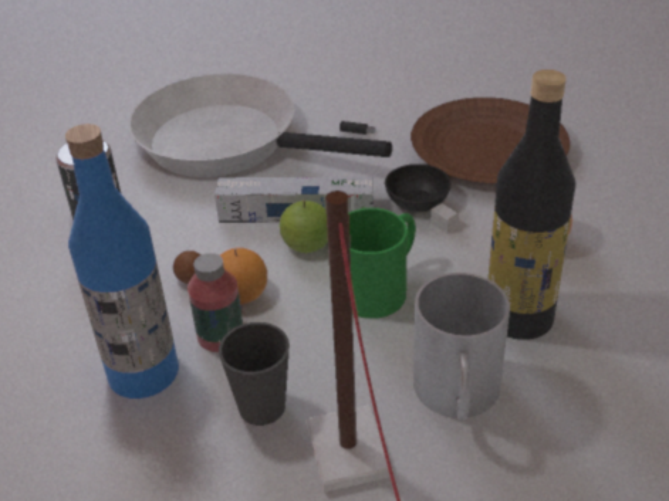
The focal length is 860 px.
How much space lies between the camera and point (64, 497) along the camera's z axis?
81.5cm

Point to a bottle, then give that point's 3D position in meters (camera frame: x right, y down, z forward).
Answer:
[118,276], at (-0.198, 0.023, 0.793)

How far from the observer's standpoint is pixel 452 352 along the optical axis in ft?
2.653

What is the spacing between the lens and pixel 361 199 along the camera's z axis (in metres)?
1.084

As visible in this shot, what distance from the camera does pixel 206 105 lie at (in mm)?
1337

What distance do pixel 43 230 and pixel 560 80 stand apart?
0.690 m

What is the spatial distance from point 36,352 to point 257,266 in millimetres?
260

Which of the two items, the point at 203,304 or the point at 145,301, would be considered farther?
the point at 203,304

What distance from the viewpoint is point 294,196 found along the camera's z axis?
1.086 m

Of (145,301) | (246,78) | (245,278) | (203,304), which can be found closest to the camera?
(145,301)

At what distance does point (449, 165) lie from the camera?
1182 millimetres

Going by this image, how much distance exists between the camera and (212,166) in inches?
46.08

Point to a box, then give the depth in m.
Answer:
(283, 195), 1.085 m

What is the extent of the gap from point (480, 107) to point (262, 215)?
1.299 ft

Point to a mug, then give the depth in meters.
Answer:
(379, 268), 0.929 meters

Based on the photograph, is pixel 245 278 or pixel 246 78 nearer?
pixel 245 278

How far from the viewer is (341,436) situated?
2.678 feet

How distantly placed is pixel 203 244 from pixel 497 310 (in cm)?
40.4

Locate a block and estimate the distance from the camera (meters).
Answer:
[445,217], 1.072 meters

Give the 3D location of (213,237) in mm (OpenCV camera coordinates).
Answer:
(-153, -16, 1097)

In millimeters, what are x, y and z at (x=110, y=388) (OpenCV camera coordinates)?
(-235, 144, 913)
